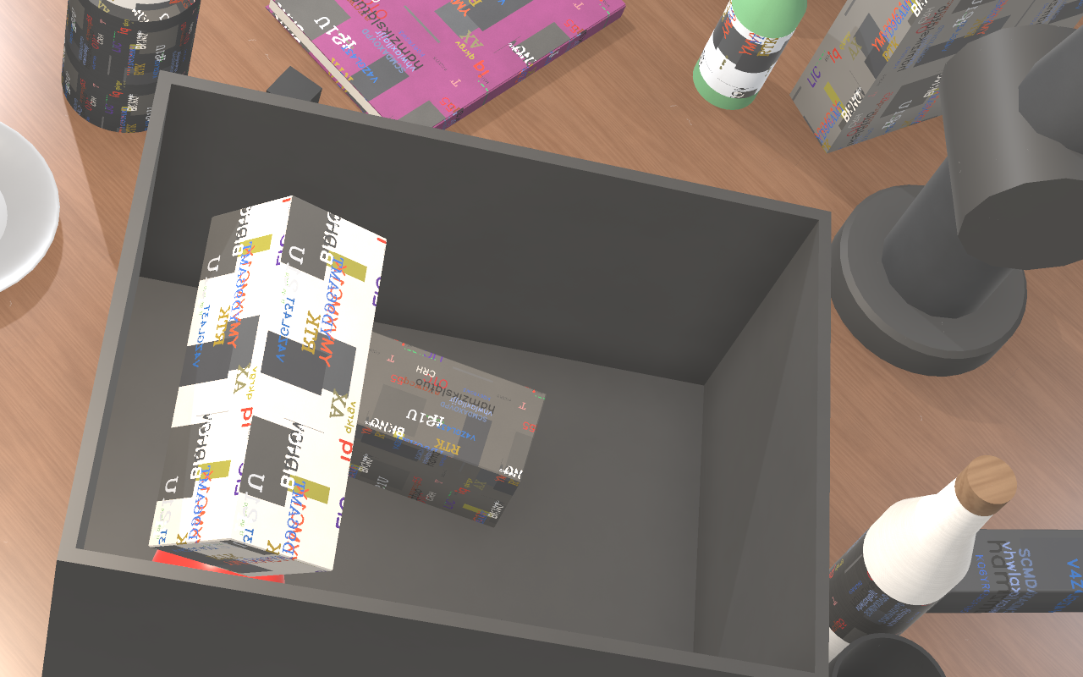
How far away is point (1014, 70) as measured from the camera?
1304 millimetres

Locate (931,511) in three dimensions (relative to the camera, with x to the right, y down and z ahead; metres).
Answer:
(0.225, 0.100, 1.190)

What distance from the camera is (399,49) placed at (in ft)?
4.800

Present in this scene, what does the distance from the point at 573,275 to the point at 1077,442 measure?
0.414 metres

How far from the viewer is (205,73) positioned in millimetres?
1431

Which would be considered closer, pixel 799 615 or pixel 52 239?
pixel 799 615

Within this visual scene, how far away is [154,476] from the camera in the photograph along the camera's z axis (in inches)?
50.23

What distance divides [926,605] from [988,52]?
0.356 metres

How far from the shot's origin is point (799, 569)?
3.733 ft

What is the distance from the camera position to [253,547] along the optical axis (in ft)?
3.591

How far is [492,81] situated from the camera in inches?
57.88

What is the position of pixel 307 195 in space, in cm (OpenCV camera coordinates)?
(-14.1, -8.6, 124.3)

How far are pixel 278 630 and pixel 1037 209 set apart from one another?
1.804ft

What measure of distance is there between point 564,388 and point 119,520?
1.012ft

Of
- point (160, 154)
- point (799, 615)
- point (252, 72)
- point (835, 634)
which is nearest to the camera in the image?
point (799, 615)

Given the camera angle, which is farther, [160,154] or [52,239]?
[52,239]

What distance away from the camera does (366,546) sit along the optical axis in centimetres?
128.9
